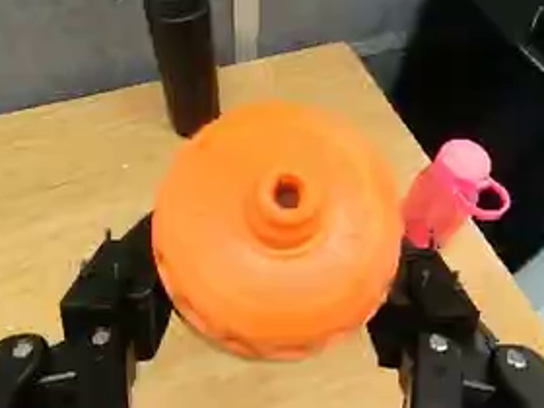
Question: Give the position of the pink bottle in the camera frame (x right, y down, z forward), in millimeters.
Answer: [169, 53, 448]

